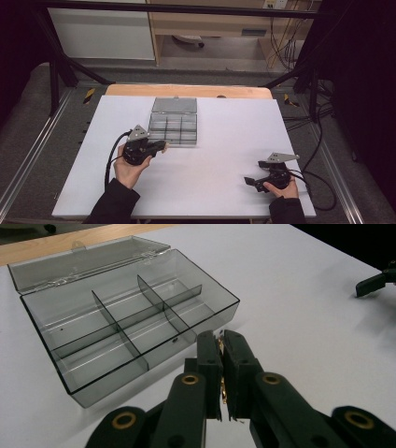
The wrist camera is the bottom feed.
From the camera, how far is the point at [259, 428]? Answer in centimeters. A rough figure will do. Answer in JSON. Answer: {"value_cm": 7}
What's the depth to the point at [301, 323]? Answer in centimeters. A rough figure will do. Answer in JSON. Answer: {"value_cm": 28}
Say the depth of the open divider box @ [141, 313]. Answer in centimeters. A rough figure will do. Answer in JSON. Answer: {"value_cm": 22}
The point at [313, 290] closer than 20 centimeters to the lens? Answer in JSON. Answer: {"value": false}
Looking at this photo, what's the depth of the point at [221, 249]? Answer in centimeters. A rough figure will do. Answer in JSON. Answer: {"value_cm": 38}
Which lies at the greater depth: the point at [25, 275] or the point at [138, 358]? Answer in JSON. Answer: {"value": "point at [25, 275]"}
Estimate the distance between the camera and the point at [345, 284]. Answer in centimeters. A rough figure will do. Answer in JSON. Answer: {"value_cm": 36}
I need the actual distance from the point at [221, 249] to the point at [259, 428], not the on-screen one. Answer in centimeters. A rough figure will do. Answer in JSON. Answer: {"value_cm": 37}
